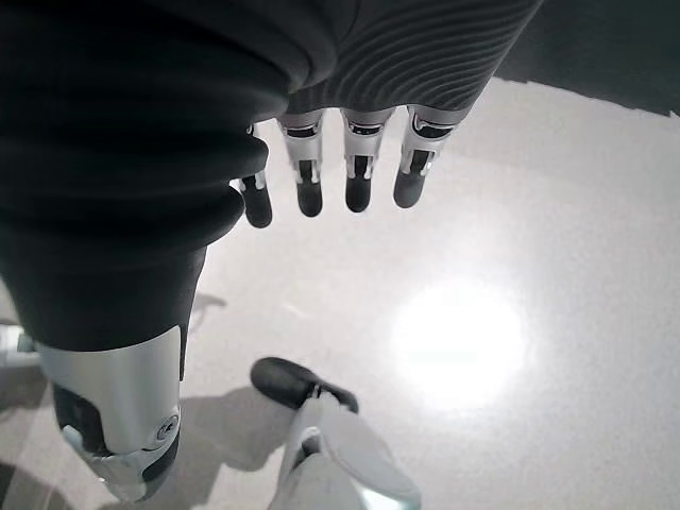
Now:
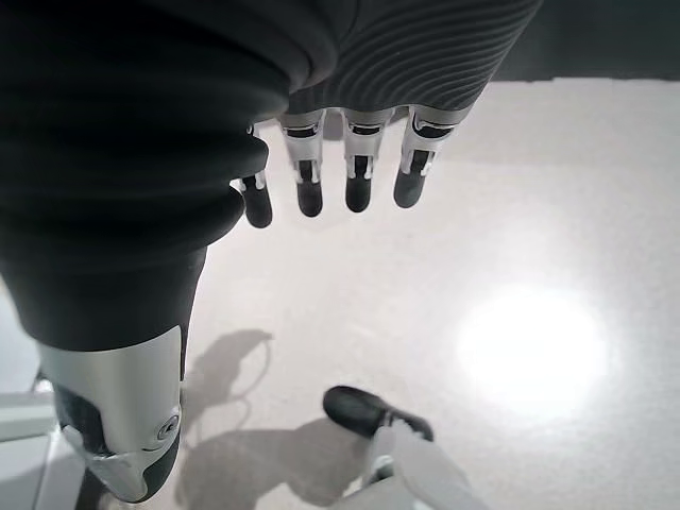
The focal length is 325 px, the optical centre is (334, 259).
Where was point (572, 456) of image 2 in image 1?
[480, 439]
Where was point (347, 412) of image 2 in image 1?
[275, 383]
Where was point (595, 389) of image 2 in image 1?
[510, 380]
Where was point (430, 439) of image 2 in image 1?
[355, 412]
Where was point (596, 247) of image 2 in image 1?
[534, 250]
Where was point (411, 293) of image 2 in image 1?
[358, 271]
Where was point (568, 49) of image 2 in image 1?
[545, 56]
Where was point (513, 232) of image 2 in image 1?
[464, 225]
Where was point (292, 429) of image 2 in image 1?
[218, 396]
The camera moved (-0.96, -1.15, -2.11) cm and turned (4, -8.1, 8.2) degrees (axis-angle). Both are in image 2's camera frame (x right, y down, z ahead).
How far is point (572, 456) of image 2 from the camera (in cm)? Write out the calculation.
In image 1: (480, 439)
Lens distortion: small
With the camera's turn undone = (480, 439) rotated by (-4, 8.1, -8.2) degrees = (577, 458)
Shift in x = 577 − 572 = 5 px, too small to triangulate
Depth by eye ≈ 47.8 cm
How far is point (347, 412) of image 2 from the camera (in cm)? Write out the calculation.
In image 1: (275, 383)
Lens distortion: small
With the camera's turn undone = (275, 383) rotated by (-4, 8.1, -8.2) degrees = (341, 412)
Shift in x = 341 − 347 = -6 px, too small to triangulate
Depth by eye ≈ 53.8 cm
